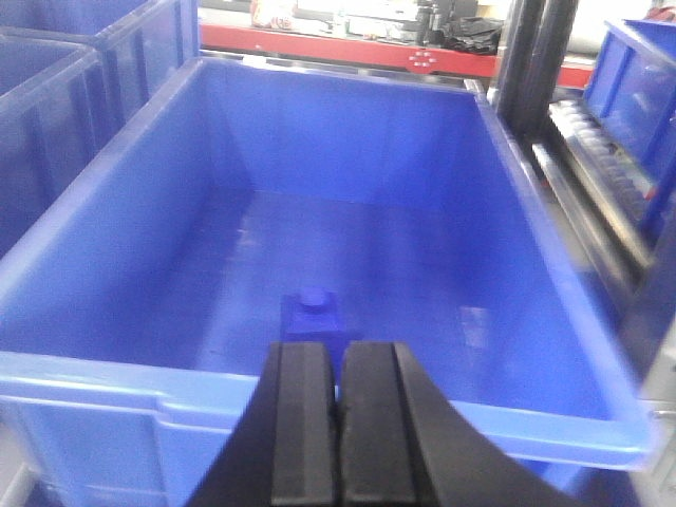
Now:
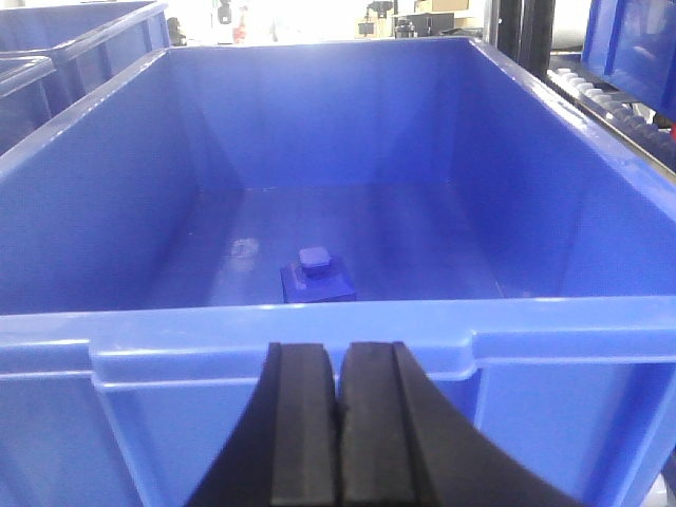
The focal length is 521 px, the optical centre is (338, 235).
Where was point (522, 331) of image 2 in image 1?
hidden
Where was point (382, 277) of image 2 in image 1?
[365, 301]
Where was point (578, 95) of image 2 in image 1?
[570, 136]
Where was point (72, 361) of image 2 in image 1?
[137, 403]
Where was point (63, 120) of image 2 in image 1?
[117, 147]
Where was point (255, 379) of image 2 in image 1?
hidden
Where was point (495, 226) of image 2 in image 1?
[467, 274]
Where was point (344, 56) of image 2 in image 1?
[362, 91]
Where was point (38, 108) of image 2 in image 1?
[79, 96]
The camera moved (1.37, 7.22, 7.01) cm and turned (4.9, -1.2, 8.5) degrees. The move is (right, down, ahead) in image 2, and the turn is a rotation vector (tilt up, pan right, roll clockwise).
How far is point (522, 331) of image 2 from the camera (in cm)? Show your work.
Same point in image 1: hidden, so can't triangulate
Depth by eye ≈ 16.9 cm
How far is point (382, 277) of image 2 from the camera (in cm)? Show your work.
Same point in image 1: (365, 301)
Lens distortion: small
Corrected for the turn = (365, 301) rotated by (-4.9, 1.2, -8.5) degrees = (389, 341)
Shift in y = 341 - 277 = 64 px
Pixels from centre = 341 - 235 = 106 px
Depth = (focal length * move down - pixels from centre * move ahead) / shift = (521 * 7.22 - 106 * 7.01) / 64 = (3761.62 - 743.06) / 64 = 3018.56 / 64 = 47.2 cm
